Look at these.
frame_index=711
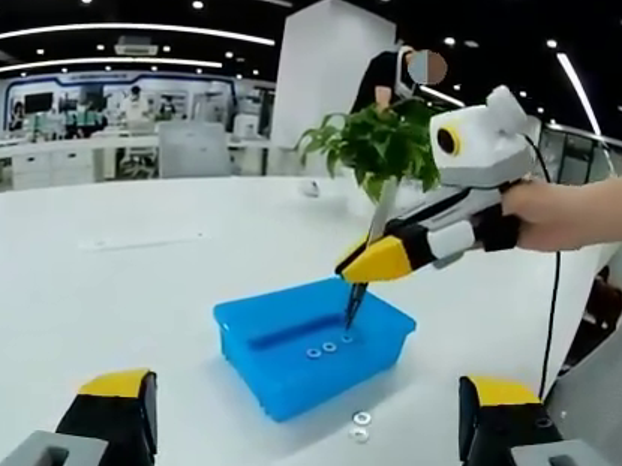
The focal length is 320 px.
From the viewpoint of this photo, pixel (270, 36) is 4.41 m away.
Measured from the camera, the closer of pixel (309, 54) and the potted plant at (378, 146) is the potted plant at (378, 146).
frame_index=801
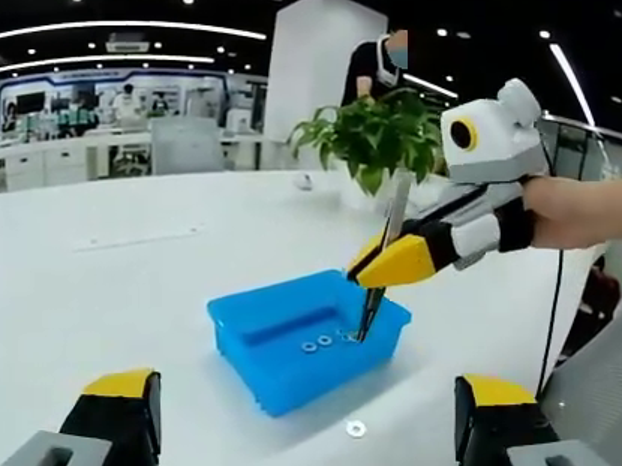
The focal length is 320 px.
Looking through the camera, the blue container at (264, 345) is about 0.31 m away.
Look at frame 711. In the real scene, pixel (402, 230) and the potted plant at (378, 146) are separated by 0.50 m, point to point.
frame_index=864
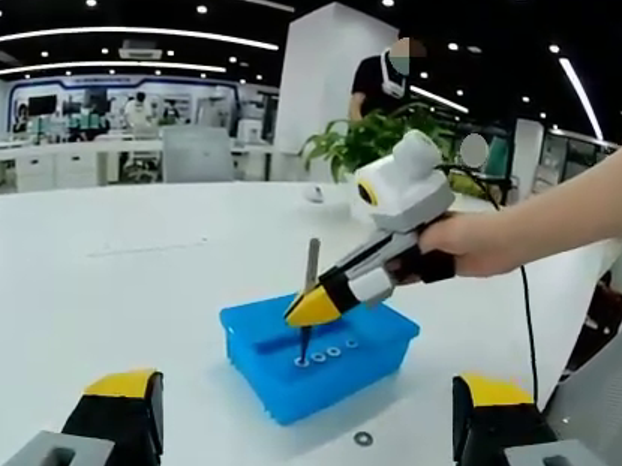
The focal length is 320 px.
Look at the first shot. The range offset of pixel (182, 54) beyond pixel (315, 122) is 1.35 m.
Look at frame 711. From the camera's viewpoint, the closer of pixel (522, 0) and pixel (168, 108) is pixel (522, 0).
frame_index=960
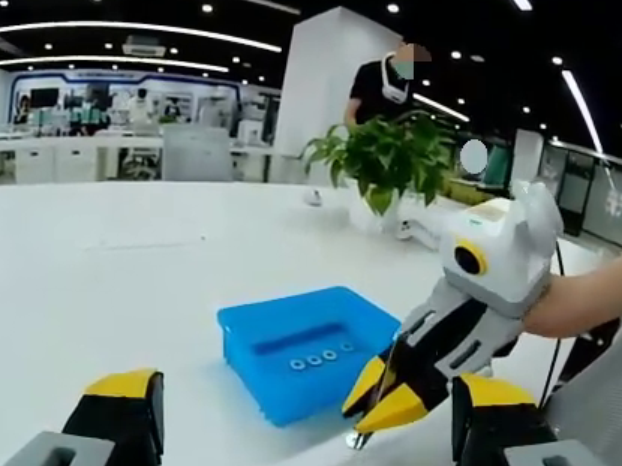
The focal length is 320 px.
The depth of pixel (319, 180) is 2.64 m.
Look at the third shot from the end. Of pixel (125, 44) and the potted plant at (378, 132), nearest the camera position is the potted plant at (378, 132).
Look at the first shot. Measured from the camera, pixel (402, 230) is 0.23 m away.
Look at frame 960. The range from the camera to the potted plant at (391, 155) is 0.69 m.
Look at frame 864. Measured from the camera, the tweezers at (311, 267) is 0.28 m away.
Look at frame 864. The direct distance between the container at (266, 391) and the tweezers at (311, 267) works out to 0.11 m.
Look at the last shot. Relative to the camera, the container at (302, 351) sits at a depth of 0.33 m.
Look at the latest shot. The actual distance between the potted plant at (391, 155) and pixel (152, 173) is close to 4.18 m.
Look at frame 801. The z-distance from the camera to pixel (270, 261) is 0.50 m.
